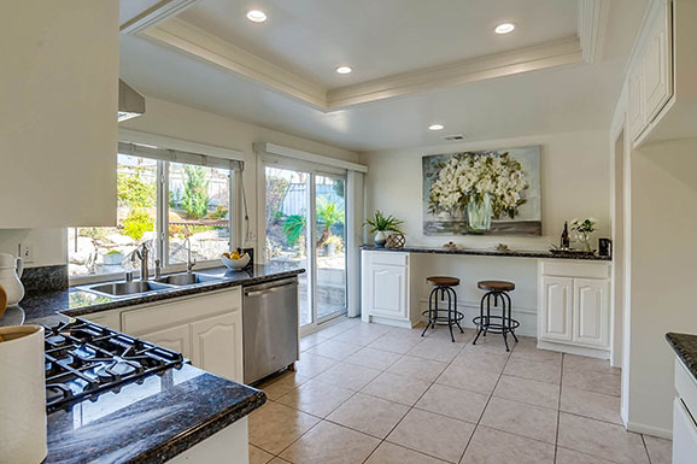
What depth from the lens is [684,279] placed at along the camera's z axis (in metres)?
2.13

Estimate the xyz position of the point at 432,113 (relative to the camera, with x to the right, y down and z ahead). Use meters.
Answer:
(0.75, -1.06, 3.35)

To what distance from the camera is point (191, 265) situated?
313 cm

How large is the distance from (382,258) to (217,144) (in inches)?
94.4

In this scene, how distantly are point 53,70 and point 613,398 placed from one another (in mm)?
3641

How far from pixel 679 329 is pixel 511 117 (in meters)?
2.14

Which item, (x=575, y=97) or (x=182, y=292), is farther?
(x=575, y=97)

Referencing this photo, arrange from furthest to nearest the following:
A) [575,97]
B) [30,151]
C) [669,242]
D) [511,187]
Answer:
[511,187], [575,97], [669,242], [30,151]

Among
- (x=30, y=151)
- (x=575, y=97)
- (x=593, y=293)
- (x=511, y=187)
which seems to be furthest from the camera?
(x=511, y=187)

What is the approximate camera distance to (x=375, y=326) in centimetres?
474

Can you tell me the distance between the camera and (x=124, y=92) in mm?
1582

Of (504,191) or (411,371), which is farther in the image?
(504,191)

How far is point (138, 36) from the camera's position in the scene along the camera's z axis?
6.23ft

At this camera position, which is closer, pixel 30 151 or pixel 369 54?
pixel 30 151

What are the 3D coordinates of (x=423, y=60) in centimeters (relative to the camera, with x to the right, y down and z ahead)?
(51, -115, 250)

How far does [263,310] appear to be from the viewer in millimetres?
3017

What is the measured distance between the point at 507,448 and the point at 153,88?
131 inches

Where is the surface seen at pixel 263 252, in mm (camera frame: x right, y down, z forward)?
(-873, 209, 3855)

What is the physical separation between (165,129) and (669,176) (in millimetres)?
3444

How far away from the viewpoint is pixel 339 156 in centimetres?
499

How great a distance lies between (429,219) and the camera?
4885mm

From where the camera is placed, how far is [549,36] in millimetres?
2183

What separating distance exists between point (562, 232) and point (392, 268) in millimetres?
1944
